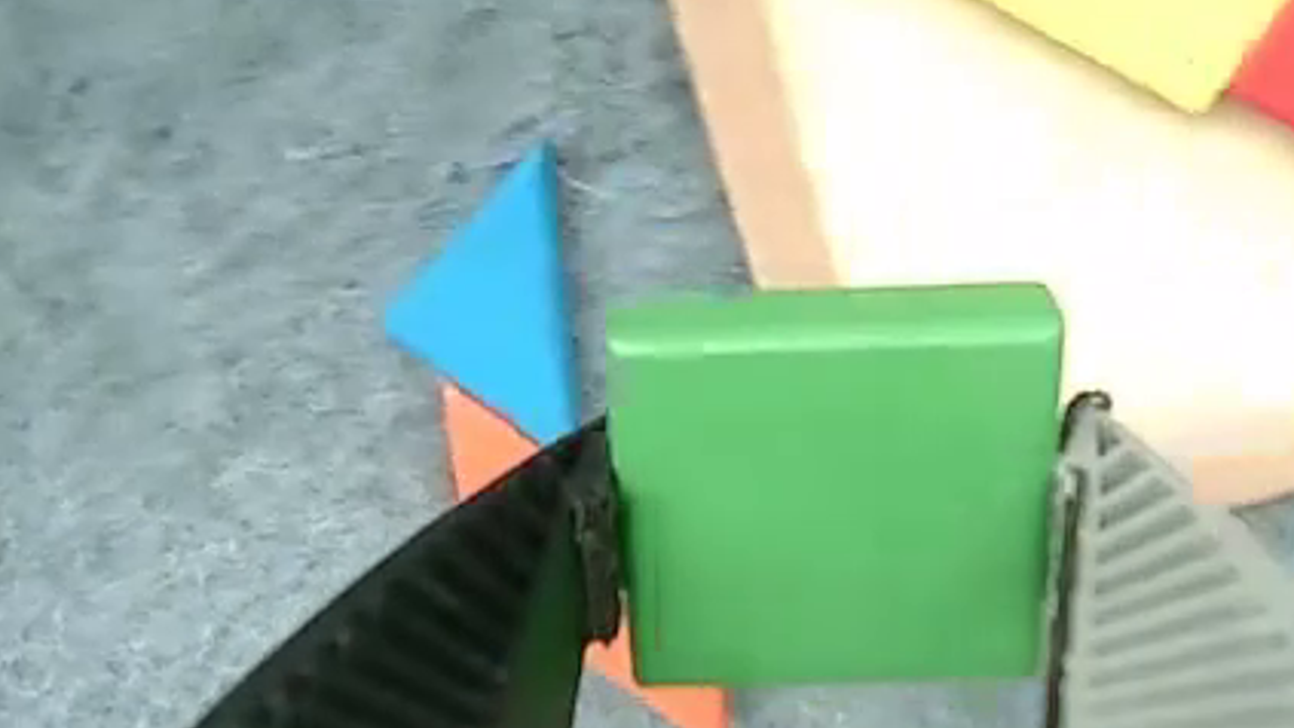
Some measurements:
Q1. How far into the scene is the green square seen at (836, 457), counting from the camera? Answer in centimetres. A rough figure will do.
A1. 12 cm

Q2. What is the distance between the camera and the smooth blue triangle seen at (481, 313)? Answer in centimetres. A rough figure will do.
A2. 19 cm

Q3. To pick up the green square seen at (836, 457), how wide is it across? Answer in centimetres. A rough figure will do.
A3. 4 cm

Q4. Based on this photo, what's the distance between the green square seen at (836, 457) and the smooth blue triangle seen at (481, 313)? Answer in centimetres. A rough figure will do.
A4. 8 cm

